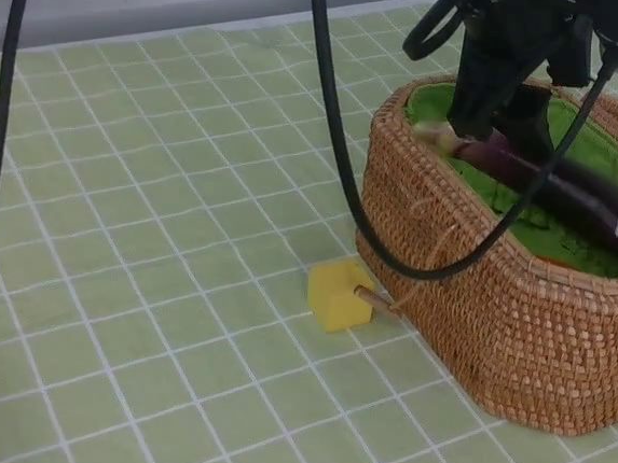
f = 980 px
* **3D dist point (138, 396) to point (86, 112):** 36.3 cm
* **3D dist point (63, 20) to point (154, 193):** 35.8 cm
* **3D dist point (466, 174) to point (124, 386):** 26.0 cm
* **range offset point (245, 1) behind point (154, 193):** 35.6 cm
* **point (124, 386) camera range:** 64.8 cm
